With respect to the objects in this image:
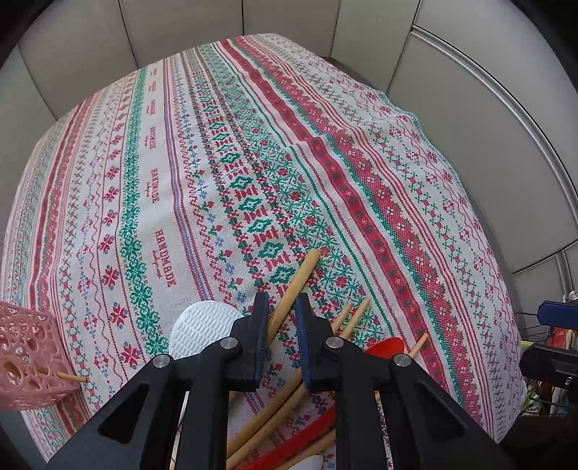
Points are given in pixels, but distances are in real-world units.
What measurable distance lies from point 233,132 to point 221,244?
0.368 ft

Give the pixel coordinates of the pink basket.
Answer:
(27,357)

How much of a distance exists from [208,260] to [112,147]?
196 mm

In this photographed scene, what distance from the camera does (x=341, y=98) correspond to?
0.696 ft

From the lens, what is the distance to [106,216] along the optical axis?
0.15m

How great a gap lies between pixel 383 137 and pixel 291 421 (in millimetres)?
243

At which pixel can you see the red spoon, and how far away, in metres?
[383, 347], 0.111 metres

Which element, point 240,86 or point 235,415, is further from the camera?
point 240,86

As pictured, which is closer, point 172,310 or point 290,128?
point 172,310

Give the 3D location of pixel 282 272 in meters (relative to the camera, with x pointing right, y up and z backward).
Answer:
(0.000, -0.017, -0.135)

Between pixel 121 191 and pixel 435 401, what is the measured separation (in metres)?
0.25

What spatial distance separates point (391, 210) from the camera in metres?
0.16

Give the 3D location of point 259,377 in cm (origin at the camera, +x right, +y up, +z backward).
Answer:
(-0.8, -4.7, -6.8)

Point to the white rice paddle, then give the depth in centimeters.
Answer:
[202, 327], 11.5 centimeters

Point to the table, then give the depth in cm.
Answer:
(202, 174), 16.2 cm

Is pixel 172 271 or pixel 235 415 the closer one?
pixel 235 415

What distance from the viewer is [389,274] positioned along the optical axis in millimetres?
138

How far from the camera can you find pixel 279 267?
0.14 m

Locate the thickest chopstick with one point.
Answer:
[296,286]

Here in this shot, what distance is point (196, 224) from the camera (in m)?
0.14

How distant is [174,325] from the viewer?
11.9cm

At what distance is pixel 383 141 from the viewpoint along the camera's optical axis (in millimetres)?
182
